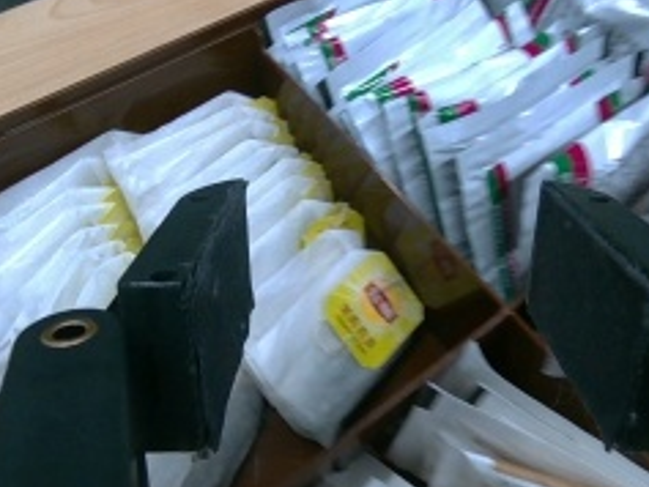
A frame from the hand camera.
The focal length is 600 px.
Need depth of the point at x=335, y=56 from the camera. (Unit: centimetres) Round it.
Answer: Roughly 20cm.
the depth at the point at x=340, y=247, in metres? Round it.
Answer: Maybe 0.19m.
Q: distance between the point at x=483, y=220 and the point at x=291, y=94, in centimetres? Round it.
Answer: I'd say 8cm.
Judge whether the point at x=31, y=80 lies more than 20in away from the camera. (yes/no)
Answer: no
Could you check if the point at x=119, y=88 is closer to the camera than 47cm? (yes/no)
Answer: yes
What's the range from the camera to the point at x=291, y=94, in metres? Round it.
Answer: Roughly 0.20m from the viewpoint.
